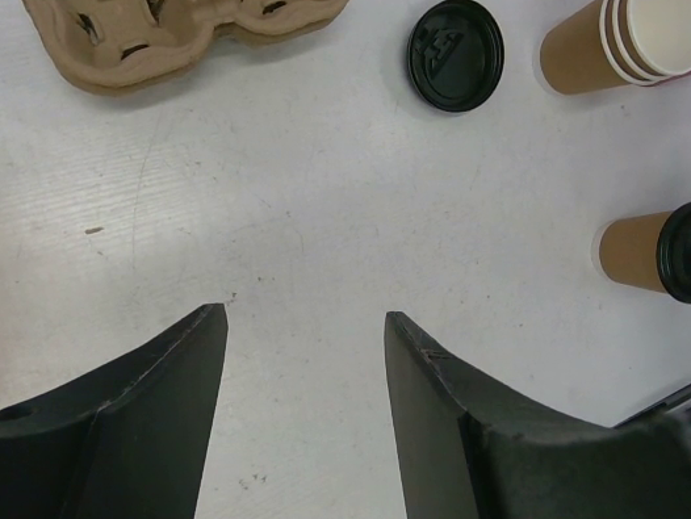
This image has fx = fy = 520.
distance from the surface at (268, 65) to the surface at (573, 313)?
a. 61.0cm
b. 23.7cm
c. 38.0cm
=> c
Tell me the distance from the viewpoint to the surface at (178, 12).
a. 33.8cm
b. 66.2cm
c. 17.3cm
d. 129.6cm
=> a
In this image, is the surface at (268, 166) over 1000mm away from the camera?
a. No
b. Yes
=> a
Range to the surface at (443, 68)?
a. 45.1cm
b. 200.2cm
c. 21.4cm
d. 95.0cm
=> a
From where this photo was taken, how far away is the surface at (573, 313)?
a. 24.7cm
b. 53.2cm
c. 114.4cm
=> b
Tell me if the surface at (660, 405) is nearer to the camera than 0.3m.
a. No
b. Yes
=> a
